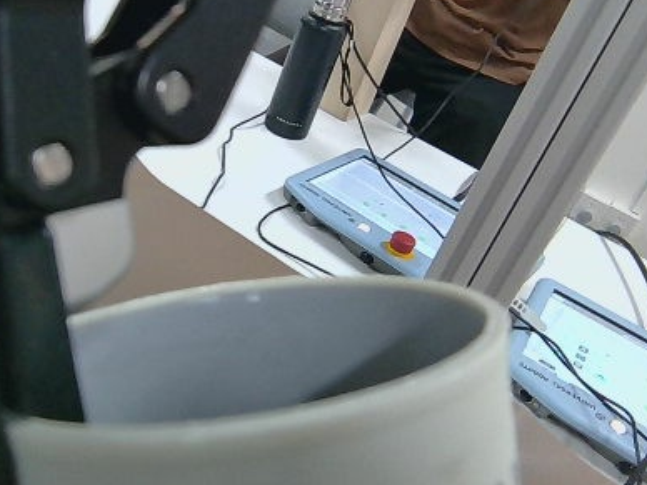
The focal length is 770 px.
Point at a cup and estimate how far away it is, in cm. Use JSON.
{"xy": [295, 434], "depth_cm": 8.7}
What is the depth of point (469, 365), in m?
0.101
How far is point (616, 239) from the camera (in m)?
1.158
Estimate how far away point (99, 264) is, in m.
0.106
